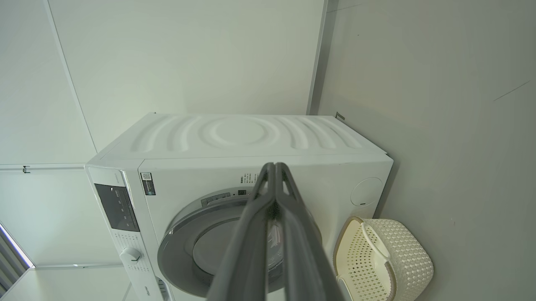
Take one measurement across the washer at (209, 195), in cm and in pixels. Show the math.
True size ≈ 73.3 cm
Opposite edges: (108, 229), (370, 142)
Size in the image = √((370 − 108)² + (229 − 142)²) = 276 px
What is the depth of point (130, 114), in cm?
84.8
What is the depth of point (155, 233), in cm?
52.5
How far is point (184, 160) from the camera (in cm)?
47.2
